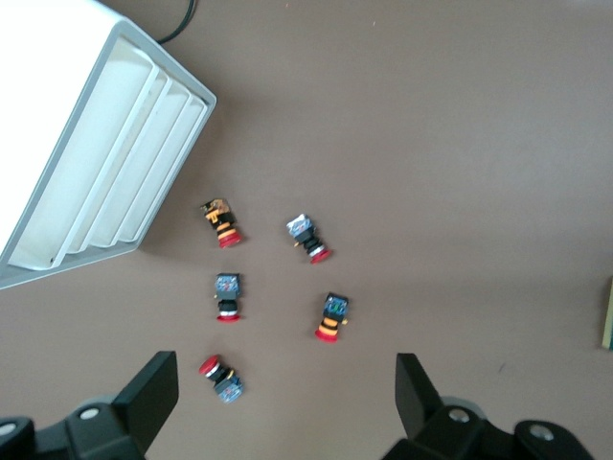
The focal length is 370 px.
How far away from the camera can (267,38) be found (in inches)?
22.80

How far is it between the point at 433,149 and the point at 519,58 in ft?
0.620

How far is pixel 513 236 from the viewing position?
0.600 metres

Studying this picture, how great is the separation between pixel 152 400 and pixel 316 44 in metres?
0.576

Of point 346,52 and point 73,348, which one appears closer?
point 346,52

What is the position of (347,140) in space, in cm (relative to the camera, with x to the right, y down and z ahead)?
(6.0, -14.9, 59.2)

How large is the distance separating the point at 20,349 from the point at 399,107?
2.531 feet

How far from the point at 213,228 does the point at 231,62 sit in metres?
0.264

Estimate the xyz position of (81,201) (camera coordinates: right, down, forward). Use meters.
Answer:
(-0.251, -0.036, 0.406)

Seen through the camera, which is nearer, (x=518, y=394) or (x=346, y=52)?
(x=346, y=52)

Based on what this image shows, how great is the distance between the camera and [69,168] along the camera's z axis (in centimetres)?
36.1

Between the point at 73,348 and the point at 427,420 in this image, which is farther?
the point at 73,348

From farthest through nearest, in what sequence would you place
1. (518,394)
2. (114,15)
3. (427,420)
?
(518,394) > (114,15) > (427,420)

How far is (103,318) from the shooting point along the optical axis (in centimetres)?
64.0

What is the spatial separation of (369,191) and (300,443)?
1.496 ft

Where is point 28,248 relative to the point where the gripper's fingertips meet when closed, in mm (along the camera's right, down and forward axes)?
(-272, -48, 205)

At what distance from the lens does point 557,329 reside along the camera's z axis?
61.4 centimetres

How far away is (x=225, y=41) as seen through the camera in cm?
58.2

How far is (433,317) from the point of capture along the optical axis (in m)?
0.619

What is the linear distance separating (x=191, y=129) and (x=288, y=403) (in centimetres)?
48.7

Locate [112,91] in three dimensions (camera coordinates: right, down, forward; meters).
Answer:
(-0.191, -0.138, 0.357)

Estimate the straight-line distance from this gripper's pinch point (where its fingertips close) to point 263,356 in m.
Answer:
0.500

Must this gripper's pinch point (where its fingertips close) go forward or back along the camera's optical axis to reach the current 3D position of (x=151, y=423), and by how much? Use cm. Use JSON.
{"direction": "back", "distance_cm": 3.5}

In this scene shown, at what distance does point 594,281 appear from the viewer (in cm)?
60.3

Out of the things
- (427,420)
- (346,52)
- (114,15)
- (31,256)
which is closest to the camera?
(427,420)

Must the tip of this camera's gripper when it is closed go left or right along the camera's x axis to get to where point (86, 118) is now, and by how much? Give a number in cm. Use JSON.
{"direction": "left", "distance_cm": 19.9}

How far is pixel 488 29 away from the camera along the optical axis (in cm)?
56.7
